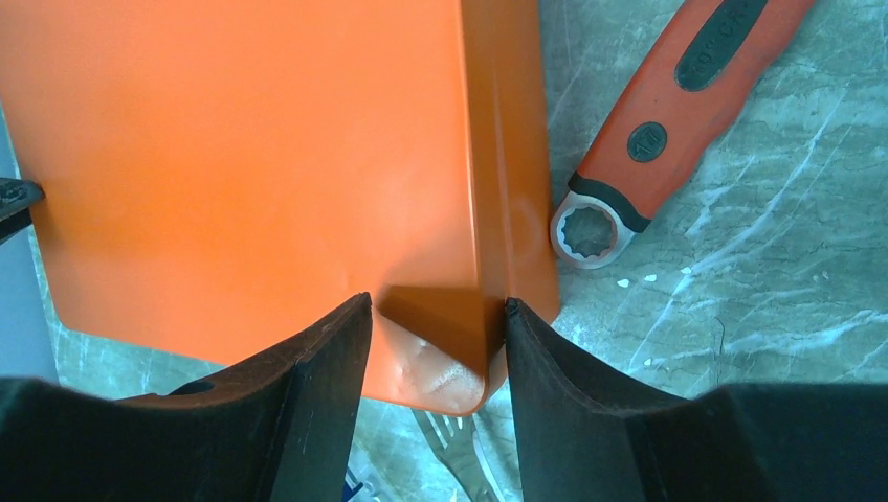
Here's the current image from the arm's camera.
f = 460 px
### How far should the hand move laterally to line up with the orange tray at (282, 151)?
Something like 2.3 inches to the left.

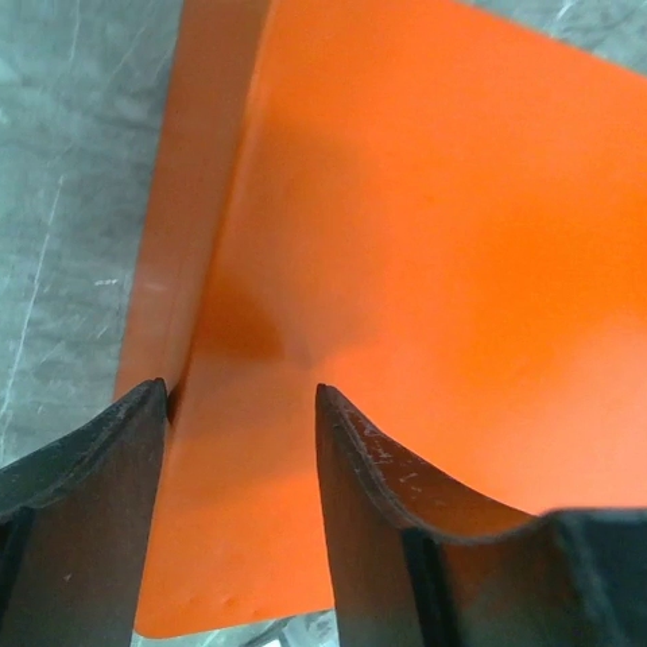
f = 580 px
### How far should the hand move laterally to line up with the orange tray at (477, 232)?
Something like 2.5 inches to the right.

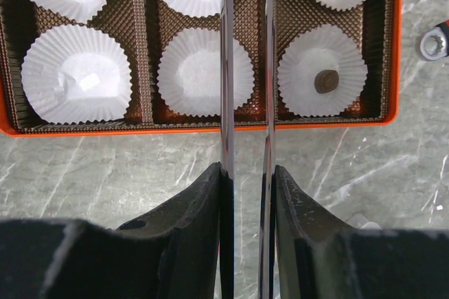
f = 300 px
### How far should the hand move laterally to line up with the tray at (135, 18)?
Something like 3.7 inches to the left.

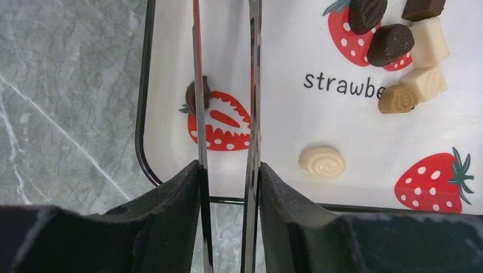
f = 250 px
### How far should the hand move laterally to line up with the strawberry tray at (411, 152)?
Something like 6.4 inches to the right.

